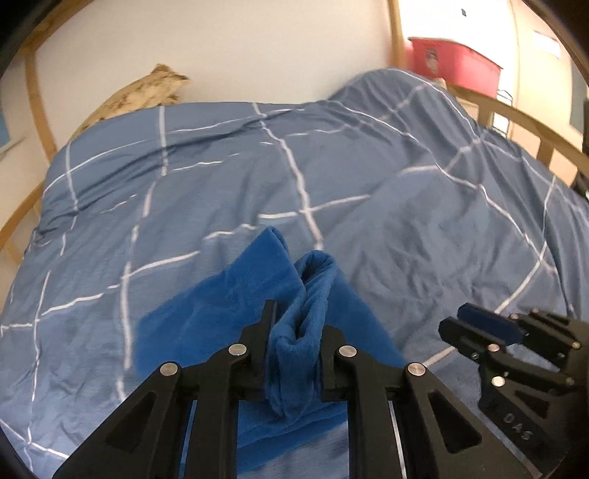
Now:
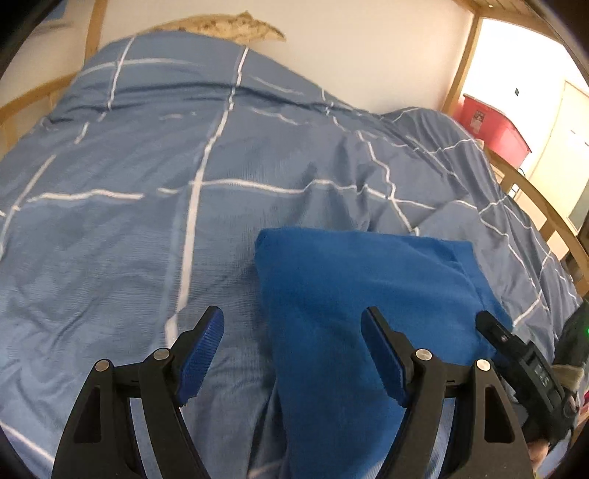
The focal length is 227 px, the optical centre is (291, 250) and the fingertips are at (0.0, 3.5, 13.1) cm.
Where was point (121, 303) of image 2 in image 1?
[100, 371]
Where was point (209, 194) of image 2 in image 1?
[133, 284]
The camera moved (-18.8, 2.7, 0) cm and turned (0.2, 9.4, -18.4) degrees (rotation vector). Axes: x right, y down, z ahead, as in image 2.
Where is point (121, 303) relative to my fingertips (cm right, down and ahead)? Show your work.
Match in image 1: (100, 371)
Lens distortion: too large to triangulate
Estimated depth ~ 13.8 cm
Right of the camera ~ -13.5 cm
Down from the camera ~ 4.2 cm
Offset = (right, down, depth) - fingertips = (-13.5, 4.2, 13.8) - (0.0, 3.5, 13.1) = (-13.5, 0.7, 0.7) cm
Between the fingers? no
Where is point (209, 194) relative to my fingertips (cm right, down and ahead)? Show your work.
Match in image 1: (133, 284)
Lens distortion: too large to triangulate
Estimated depth ~ 23.0 cm
Right of the camera ~ -9.0 cm
Down from the camera ~ -6.1 cm
Offset = (right, down, depth) - fingertips = (-9.0, -6.1, 23.0) - (0.0, 3.5, 13.1) = (-9.0, -9.6, 9.9) cm
Between the fingers? no
